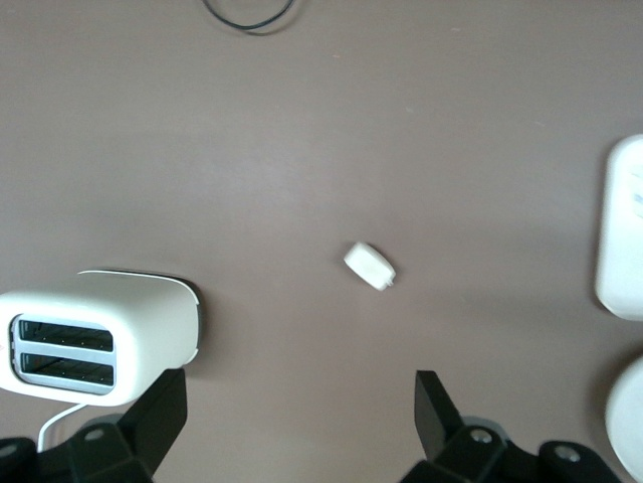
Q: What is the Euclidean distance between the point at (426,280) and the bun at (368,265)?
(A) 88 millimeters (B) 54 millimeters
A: A
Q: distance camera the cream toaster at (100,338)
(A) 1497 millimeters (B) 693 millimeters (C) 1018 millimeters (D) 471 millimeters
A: D
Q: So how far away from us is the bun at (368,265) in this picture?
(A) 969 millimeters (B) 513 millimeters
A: B
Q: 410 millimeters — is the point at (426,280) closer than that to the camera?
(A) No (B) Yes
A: A
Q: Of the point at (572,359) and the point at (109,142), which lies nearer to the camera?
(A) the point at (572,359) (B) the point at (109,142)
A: A
